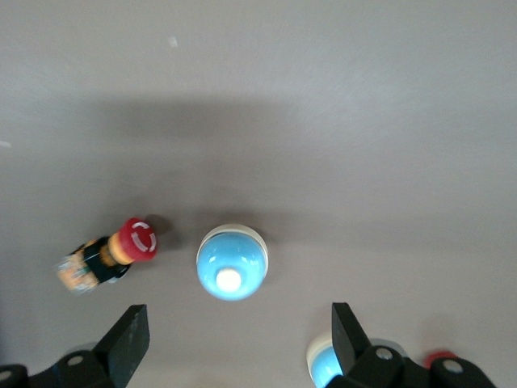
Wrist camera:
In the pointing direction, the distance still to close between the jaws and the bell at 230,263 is 0.090 meters.
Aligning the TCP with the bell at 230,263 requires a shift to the left.
